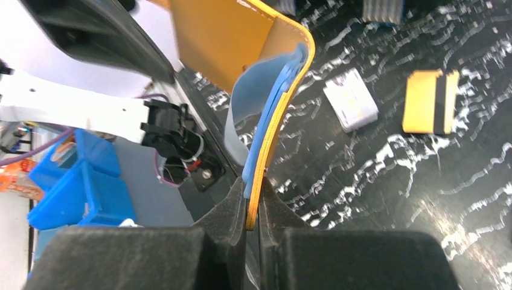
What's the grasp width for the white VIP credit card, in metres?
0.06 m or so.

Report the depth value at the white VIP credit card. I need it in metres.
0.43 m from the camera.

